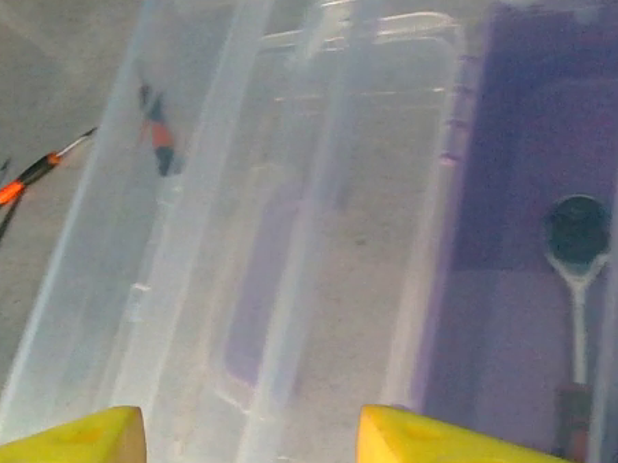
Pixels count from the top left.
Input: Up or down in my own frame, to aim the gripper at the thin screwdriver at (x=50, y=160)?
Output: down
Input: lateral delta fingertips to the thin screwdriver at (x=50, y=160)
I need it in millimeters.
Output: left 177 millimeters
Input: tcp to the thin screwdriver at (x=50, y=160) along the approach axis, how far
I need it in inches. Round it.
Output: 16 inches
